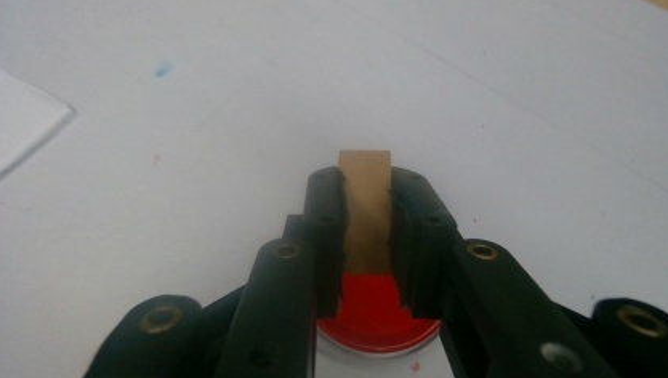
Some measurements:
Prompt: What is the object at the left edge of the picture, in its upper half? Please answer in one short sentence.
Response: It is a flat, white object that resembles the corner of a sheet of paper.

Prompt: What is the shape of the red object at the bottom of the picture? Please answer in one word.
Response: Round

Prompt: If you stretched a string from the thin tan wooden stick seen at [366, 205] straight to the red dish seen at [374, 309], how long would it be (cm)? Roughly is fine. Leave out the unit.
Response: 7

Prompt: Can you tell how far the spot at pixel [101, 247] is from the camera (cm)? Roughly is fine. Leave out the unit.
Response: 17

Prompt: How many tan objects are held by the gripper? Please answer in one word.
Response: One

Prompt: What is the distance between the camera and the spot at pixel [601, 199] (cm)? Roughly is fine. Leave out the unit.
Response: 20

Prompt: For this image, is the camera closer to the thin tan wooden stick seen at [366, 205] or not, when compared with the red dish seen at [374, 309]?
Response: yes

